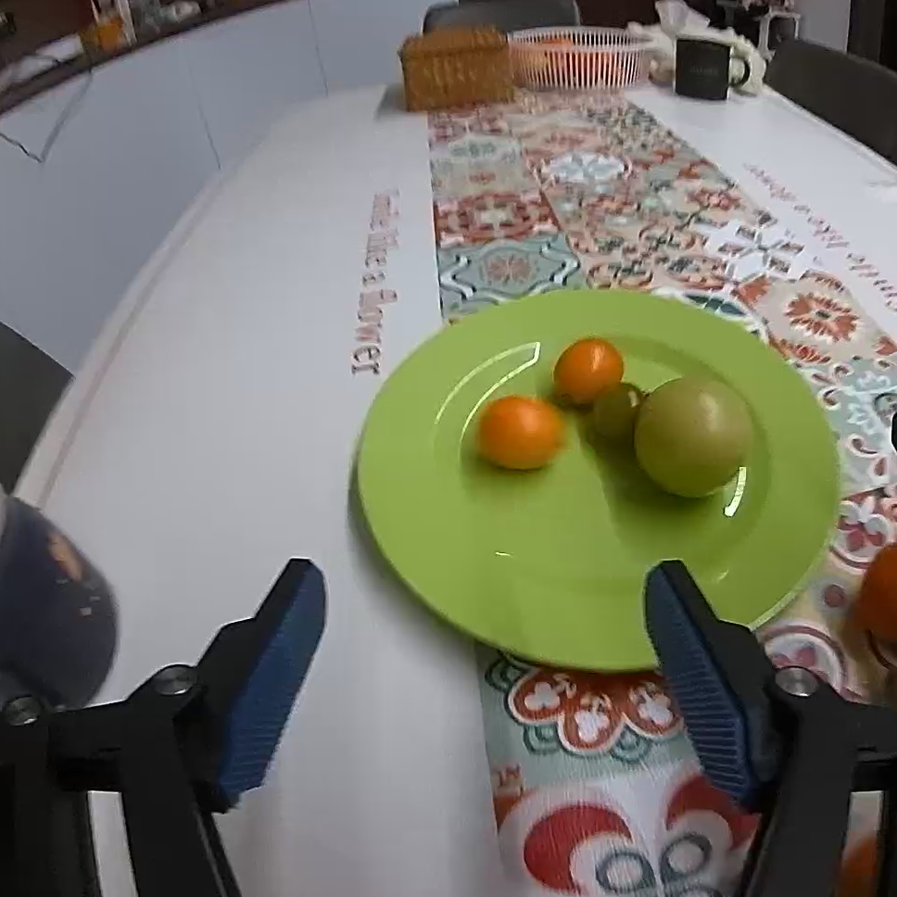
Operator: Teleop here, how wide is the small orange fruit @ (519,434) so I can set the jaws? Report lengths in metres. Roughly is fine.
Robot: 0.04 metres.
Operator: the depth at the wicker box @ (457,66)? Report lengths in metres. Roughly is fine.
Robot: 0.69 metres.
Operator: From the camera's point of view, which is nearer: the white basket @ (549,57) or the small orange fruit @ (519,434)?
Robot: The small orange fruit.
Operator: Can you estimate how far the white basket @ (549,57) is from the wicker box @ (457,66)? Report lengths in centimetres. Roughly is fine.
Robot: 16 centimetres.
